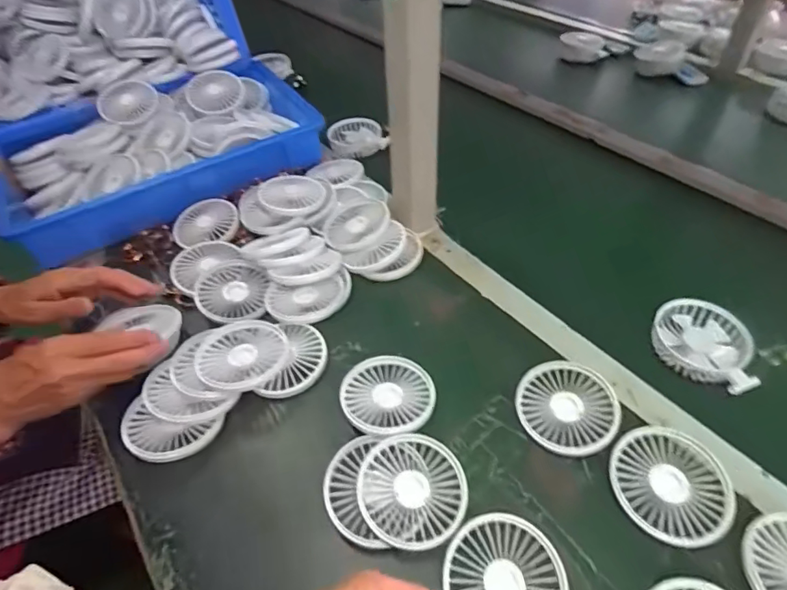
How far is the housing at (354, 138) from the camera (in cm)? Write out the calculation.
Endpoints: (326, 138), (389, 138)
Real size: about 10.9 cm
Size in the image = 389 - 326 = 63 px
Focal length: about 490 px
Depth = focal length * real size / size in the image = 490 * 10.9 / 63 = 84.8 cm
